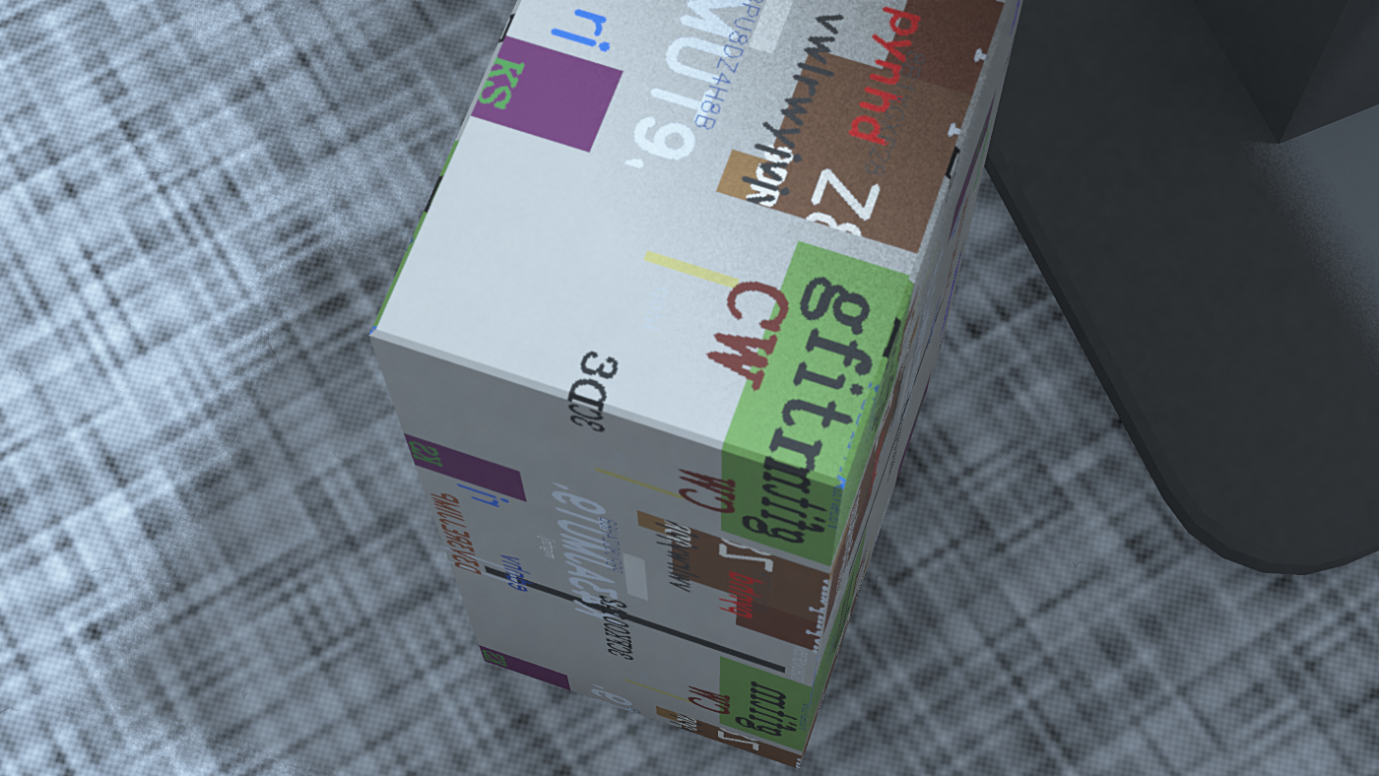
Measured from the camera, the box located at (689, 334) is twenty-eight centimetres away.
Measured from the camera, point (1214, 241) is forty-five centimetres away.
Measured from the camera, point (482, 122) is twenty-nine centimetres away.
